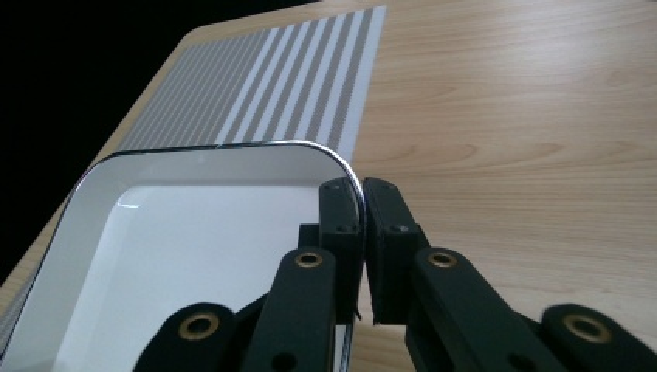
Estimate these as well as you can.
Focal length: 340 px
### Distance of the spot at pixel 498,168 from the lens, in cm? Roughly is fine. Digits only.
22

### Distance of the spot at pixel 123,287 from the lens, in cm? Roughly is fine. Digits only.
16

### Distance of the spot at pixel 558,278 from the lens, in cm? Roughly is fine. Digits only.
18

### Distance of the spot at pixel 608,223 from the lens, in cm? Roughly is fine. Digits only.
18

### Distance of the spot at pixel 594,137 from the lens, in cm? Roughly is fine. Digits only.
21

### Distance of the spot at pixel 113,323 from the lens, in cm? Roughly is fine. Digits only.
15

